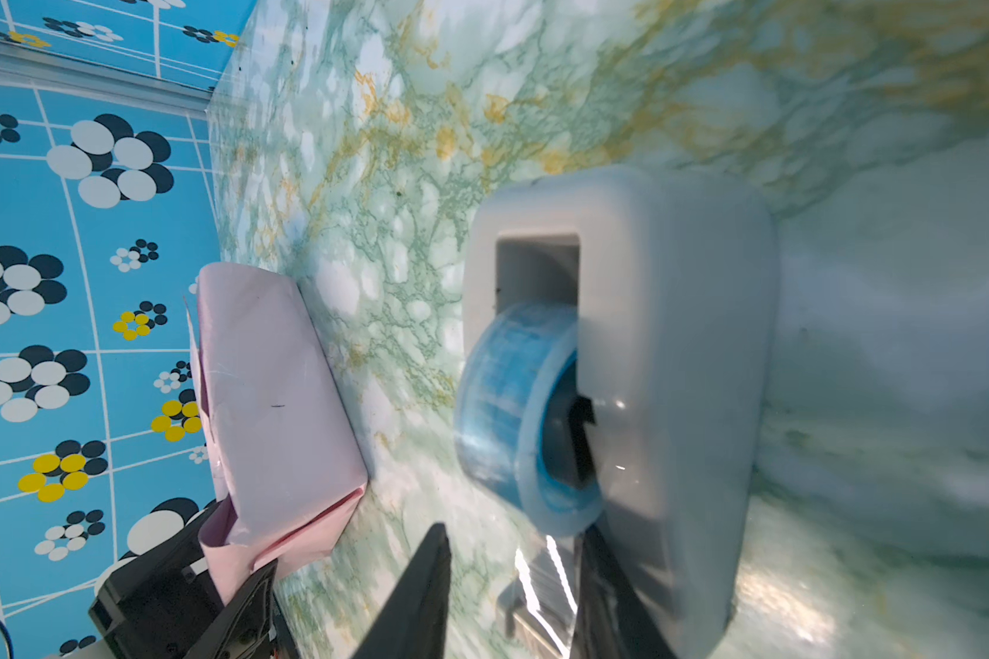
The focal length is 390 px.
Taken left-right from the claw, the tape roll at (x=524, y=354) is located 0.003 meters to the right.
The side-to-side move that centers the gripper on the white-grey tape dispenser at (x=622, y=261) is 0.019 meters to the right.
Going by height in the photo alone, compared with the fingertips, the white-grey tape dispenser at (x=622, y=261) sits higher.
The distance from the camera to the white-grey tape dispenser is 0.063 meters.
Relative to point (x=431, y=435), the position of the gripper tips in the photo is lower.
